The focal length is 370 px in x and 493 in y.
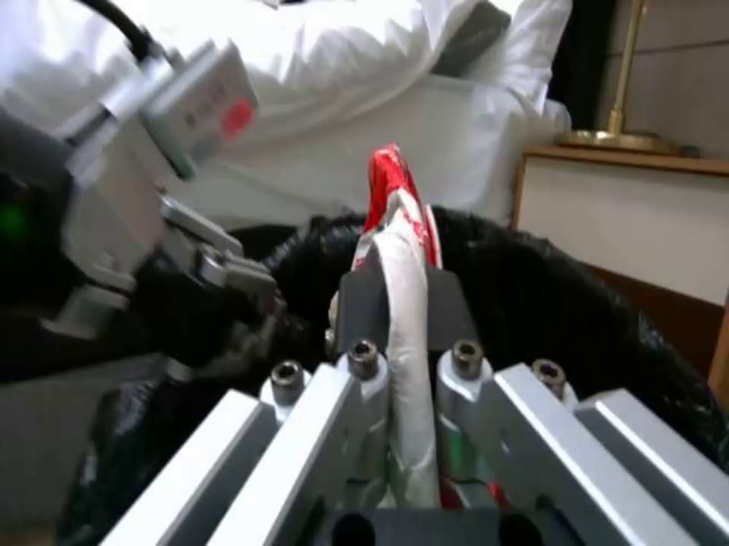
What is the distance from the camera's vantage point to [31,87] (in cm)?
35.2

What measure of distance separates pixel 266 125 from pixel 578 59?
848 millimetres

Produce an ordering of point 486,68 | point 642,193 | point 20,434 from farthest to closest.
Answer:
point 486,68 → point 642,193 → point 20,434

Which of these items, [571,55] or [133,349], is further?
[571,55]

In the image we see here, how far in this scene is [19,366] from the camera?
1.430 feet

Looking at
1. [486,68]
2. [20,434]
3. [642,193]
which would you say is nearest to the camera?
[20,434]

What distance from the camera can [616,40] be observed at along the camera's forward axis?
2.888ft

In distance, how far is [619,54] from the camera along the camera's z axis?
2.890ft

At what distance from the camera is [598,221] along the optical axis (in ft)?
2.216

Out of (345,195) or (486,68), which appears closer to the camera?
(345,195)

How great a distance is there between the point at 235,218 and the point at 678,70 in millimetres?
947

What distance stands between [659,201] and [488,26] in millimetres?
447

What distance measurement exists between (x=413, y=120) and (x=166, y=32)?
389 mm

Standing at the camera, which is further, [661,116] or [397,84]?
[661,116]

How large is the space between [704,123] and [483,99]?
0.474 metres

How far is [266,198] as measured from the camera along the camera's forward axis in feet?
1.716

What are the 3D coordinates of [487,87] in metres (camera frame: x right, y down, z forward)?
(0.255, -0.291, 0.764)

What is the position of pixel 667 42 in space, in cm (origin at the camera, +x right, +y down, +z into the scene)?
(66.7, -38.3, 80.5)

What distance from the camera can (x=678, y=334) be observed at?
60.9 cm

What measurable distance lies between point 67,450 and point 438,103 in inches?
27.23

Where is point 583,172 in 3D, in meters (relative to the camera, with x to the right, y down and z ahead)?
(0.412, -0.144, 0.691)

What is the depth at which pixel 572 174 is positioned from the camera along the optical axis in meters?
0.710

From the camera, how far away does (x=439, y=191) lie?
0.699 metres
